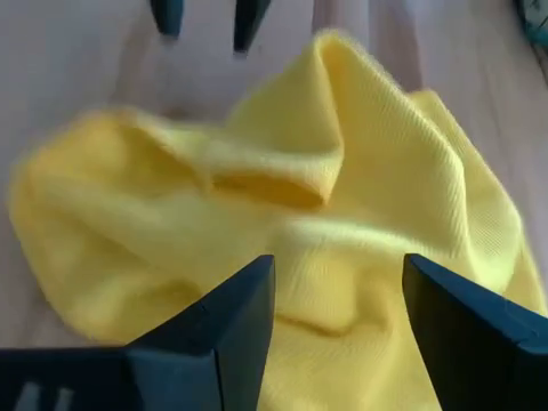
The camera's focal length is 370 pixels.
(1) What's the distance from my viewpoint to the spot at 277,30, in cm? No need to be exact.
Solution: Roughly 24 centimetres from the viewpoint.
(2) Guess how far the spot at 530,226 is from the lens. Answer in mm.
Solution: It's roughly 237 millimetres from the lens.
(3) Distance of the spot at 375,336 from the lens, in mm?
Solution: Approximately 153 millimetres.
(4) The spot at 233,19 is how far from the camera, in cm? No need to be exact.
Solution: The camera is 23 centimetres from the spot at 233,19.
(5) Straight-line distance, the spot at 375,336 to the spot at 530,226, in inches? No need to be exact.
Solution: Around 6 inches, point to point.
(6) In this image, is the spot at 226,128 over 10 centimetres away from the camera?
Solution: yes
